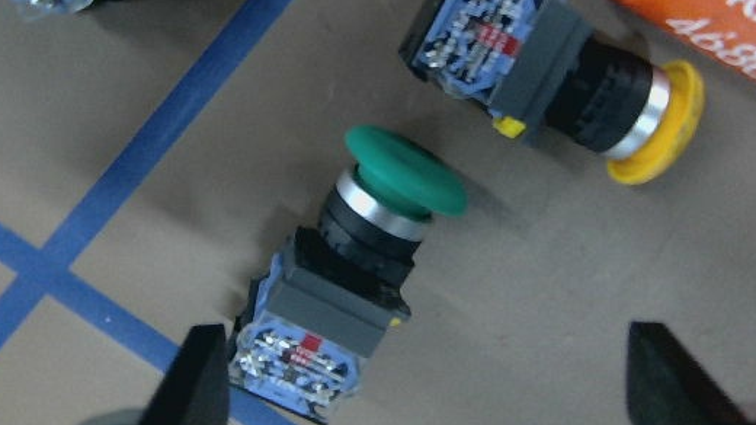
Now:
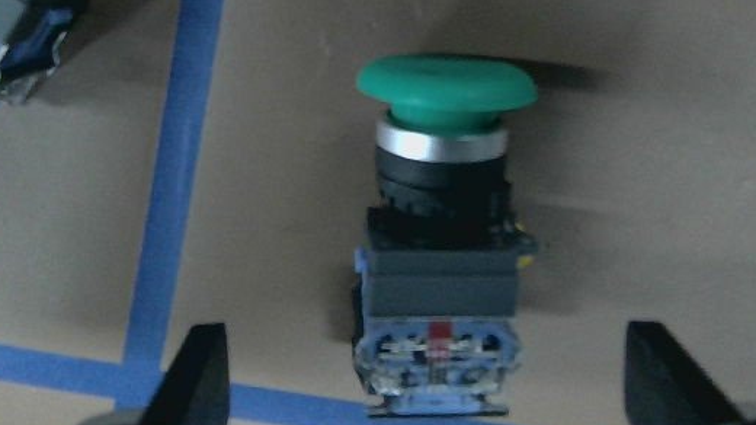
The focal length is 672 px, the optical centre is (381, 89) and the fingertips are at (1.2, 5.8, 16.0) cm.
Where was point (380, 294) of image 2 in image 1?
[282, 298]
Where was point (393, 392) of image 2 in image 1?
[252, 372]
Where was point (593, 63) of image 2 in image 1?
[511, 202]
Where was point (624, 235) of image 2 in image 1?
[468, 335]
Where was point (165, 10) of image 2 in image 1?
[227, 4]
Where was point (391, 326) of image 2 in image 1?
[278, 324]
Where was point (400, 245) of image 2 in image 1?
[314, 269]
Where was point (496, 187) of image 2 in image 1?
[404, 261]
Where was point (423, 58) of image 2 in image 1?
[398, 141]
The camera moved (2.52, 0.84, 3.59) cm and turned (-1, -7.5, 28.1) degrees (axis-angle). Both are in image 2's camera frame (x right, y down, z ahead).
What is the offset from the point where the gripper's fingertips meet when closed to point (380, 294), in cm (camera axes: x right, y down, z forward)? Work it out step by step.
Same point in image 1: (282, 298)
Lens distortion: small
With the camera's turn undone = (282, 298) rotated by (1, 7.5, -28.1) degrees = (474, 286)
Disparity in x = 474 - 380 = 94 px
Pixels from centre = 474 - 381 = 93 px
Depth = (focal length * move right - pixels from centre * move ahead) / disparity = (672 * 2.52 - 93 * 3.59) / 94 = (1693.44 - 333.87) / 94 = 1359.57 / 94 = 14.5 cm
Right of the camera = (x - centre x) * depth / focal length = (380 - 381) * 14.5 / 672 = 0.0 cm
Down from the camera = (y - centre y) * depth / focal length = (294 - 89) * 14.5 / 672 = 4.4 cm
From the fingertips = (right, down, depth) - fingertips = (0.0, 4.4, 14.5) - (1.2, 5.8, 16.0) = (-1.2, -1.4, -1.5) cm
Would closing now pinch that exact spot? maybe
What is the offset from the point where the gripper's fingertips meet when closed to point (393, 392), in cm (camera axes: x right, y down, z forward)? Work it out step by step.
Same point in image 1: (252, 372)
Lens distortion: small
With the camera's turn undone = (252, 372) rotated by (1, 7.5, -28.1) degrees = (482, 364)
Disparity in x = 482 - 393 = 89 px
Pixels from centre = 482 - 381 = 101 px
Depth = (focal length * move right - pixels from centre * move ahead) / disparity = (672 * 2.52 - 101 * 3.59) / 89 = (1693.44 - 362.59) / 89 = 1330.85 / 89 = 15.0 cm
Right of the camera = (x - centre x) * depth / focal length = (393 - 381) * 15.0 / 672 = 0.3 cm
Down from the camera = (y - centre y) * depth / focal length = (392 - 89) * 15.0 / 672 = 6.8 cm
From the fingertips = (right, down, depth) - fingertips = (0.3, 6.8, 15.0) - (1.2, 5.8, 16.0) = (-0.9, 1.0, -1.0) cm
Would closing now pinch that exact spot? yes
